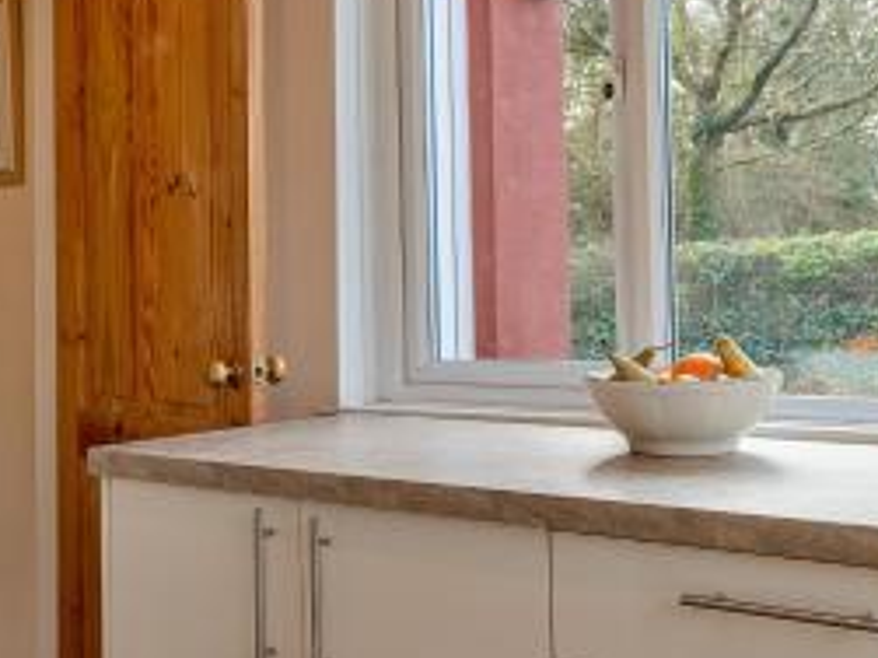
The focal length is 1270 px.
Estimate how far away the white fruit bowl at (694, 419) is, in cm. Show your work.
Opposite edges: (588, 393), (778, 386)
True size ≈ 25.5 cm
Size in the image = sqrt((778 - 588)^2 + (393 - 386)^2) = 190 px
Depth = focal length * true size / size in the image = 1270 * 25.5 / 190 = 170.4 cm
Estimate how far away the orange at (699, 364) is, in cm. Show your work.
Opposite edges: (669, 370), (724, 370)
True size ≈ 7.6 cm
Size in the image = 724 - 669 = 55 px
Depth = focal length * true size / size in the image = 1270 * 7.6 / 55 = 175.5 cm
